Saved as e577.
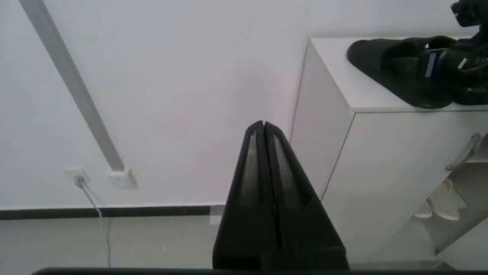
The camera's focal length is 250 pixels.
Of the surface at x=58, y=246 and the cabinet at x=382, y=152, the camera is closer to the cabinet at x=382, y=152.
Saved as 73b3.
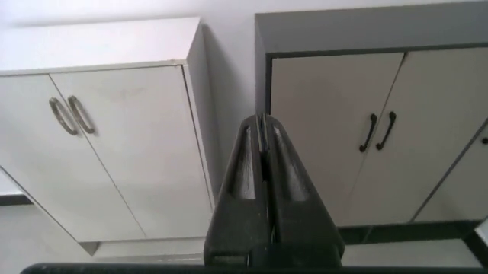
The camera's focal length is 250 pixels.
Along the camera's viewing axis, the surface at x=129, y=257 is 100.6 cm out.
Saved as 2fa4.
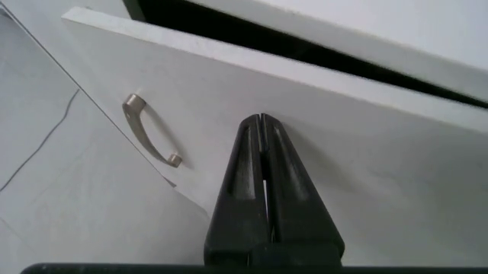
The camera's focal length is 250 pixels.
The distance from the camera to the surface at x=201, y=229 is 84.4 cm.
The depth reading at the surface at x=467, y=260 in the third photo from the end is 76.7 cm.
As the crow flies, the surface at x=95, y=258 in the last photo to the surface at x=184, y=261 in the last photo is 32.0 cm.
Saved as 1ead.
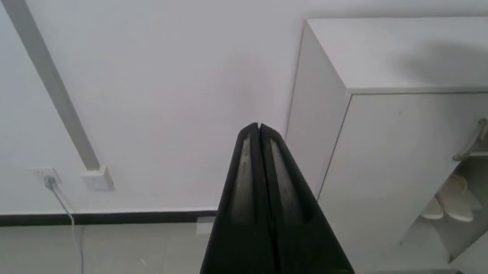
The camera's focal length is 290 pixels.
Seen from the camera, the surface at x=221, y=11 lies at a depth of 60.4 cm.
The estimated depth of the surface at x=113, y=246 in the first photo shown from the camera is 99.5 cm.
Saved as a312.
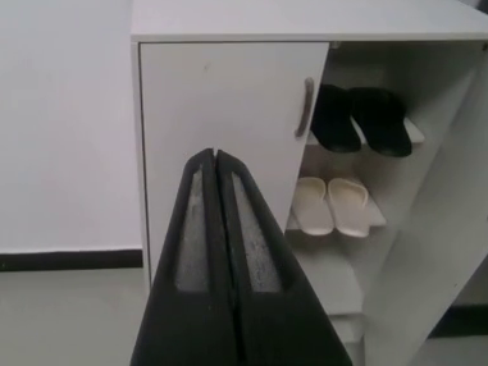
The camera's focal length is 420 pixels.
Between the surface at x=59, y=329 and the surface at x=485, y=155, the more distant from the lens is the surface at x=59, y=329.
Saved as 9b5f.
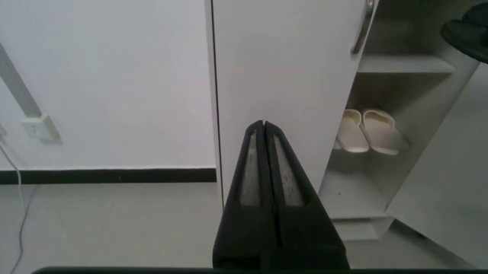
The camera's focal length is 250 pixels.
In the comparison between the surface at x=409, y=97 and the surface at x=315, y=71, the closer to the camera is the surface at x=315, y=71.
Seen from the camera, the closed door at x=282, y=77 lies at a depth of 43.1 cm.
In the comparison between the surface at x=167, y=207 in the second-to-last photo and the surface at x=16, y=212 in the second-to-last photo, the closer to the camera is the surface at x=167, y=207 in the second-to-last photo.
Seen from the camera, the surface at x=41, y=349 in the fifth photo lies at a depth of 96.2 cm.
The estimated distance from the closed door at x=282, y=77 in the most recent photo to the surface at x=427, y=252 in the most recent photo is 80.8 cm.
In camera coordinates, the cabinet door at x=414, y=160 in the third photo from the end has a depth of 51.7 cm.
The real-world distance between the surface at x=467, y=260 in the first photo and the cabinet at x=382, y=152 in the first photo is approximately 66.9 cm.
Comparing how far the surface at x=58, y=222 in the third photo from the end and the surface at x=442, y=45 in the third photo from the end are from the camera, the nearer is the surface at x=442, y=45 in the third photo from the end.
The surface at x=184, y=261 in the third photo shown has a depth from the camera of 80.4 cm.
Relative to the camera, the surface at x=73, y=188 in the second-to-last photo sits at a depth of 96.5 cm.
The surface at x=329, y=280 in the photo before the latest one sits 106.9 cm from the camera.
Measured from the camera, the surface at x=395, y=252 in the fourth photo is 90.8 cm away.
